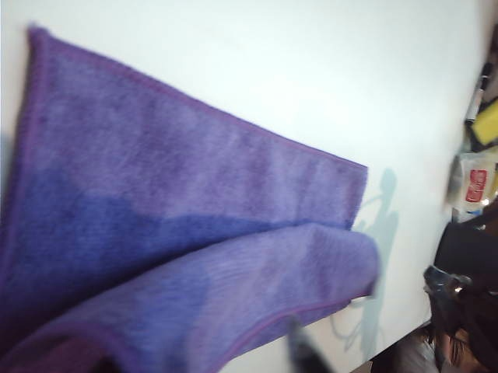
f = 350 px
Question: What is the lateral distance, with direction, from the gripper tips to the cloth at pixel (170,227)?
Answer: left: 31 millimeters

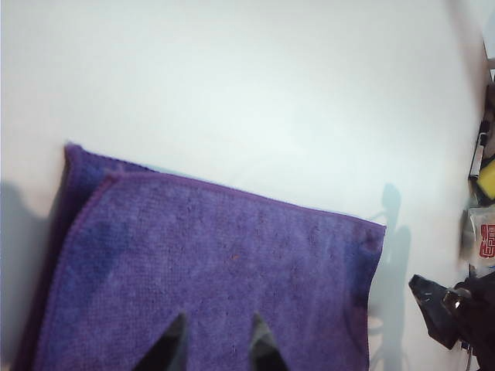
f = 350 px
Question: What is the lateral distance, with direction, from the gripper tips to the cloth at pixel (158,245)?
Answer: left: 34 millimeters

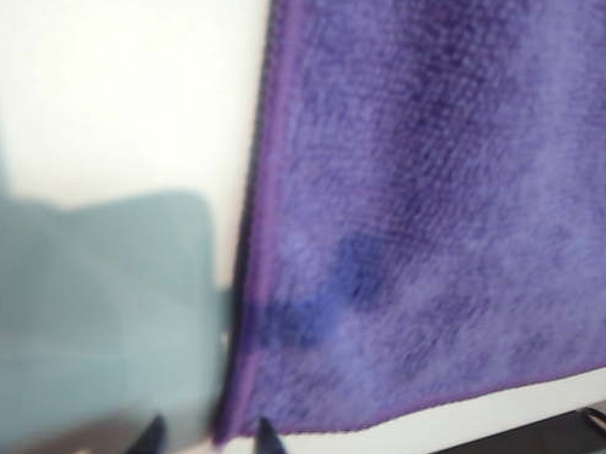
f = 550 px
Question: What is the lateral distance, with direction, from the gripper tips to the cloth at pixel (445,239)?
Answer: right: 48 millimeters

